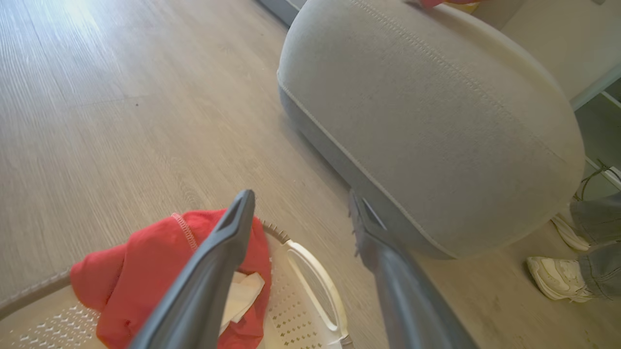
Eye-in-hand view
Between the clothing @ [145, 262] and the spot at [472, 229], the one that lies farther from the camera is the spot at [472, 229].
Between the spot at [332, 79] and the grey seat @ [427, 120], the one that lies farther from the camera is the spot at [332, 79].
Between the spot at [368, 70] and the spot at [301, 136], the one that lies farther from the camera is the spot at [301, 136].
